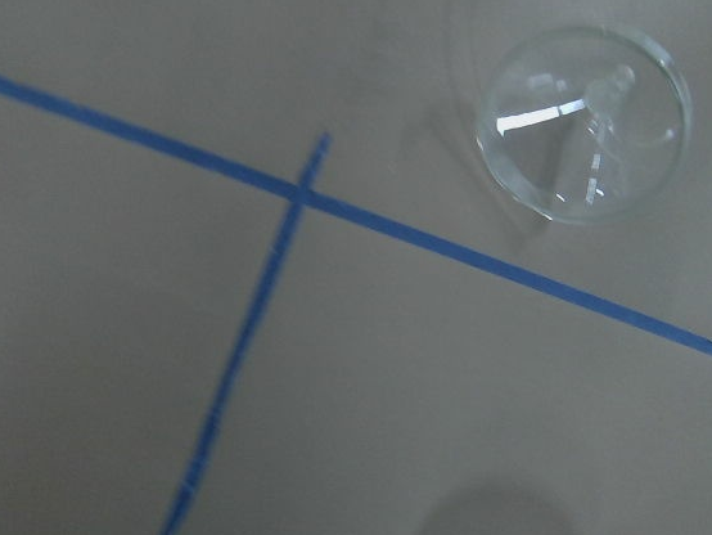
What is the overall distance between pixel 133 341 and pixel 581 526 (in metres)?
0.30

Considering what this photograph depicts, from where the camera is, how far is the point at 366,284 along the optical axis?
0.36 meters

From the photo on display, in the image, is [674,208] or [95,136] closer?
[95,136]

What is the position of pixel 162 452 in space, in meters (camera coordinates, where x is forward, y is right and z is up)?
(0.339, -0.110, -0.105)

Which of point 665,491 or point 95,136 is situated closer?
point 95,136

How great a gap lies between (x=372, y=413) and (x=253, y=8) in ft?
0.82

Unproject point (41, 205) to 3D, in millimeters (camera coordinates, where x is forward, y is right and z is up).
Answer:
(330, -174, 34)

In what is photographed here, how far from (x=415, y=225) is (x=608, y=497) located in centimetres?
22.0

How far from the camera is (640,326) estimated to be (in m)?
0.39

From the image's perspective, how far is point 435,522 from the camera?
1.207 ft

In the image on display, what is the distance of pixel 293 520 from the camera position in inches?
13.87

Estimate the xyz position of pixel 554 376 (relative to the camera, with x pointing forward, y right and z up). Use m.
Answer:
(0.383, 0.128, -0.070)

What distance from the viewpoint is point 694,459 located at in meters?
0.40

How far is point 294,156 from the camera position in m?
0.35

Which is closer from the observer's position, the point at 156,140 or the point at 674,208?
the point at 156,140

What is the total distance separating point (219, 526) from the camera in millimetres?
345

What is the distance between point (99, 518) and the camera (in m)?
0.33

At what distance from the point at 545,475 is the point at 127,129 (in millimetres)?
331

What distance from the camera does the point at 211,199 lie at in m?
0.35

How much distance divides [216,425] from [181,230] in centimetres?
11.4

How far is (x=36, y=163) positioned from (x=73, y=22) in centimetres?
8.2
